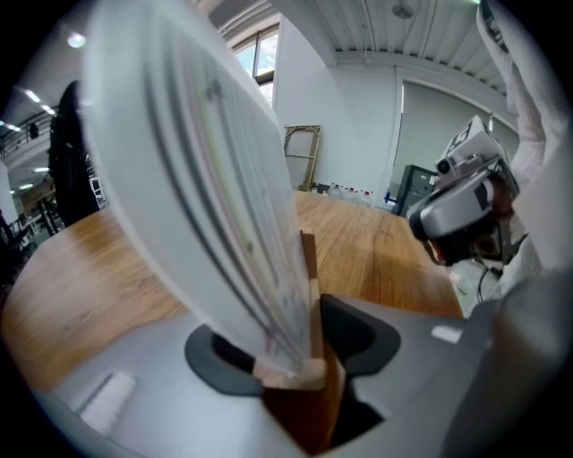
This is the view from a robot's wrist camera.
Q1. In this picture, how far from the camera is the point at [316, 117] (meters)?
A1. Somewhere near 1.935 meters.

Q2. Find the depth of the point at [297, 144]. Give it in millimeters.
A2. Roughly 2261 millimeters.

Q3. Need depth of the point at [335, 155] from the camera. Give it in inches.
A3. Roughly 81.2 inches.

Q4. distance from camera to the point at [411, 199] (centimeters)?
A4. About 138.3 centimeters.

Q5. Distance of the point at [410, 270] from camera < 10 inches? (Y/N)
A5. Y

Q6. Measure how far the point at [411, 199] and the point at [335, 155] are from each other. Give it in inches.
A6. 53.7 inches

